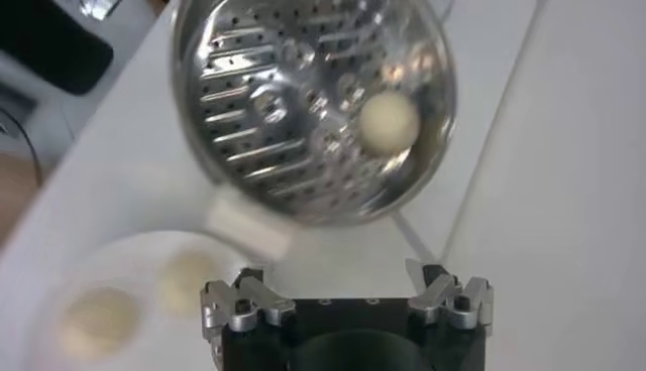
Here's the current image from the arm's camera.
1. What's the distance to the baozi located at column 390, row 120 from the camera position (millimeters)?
Approximately 382 mm.
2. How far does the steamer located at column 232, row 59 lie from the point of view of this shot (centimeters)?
Approximately 36.1 cm.
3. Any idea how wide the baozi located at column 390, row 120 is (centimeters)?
Approximately 6.8 cm.
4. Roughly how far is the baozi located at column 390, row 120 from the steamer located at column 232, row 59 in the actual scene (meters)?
Approximately 0.187 m.
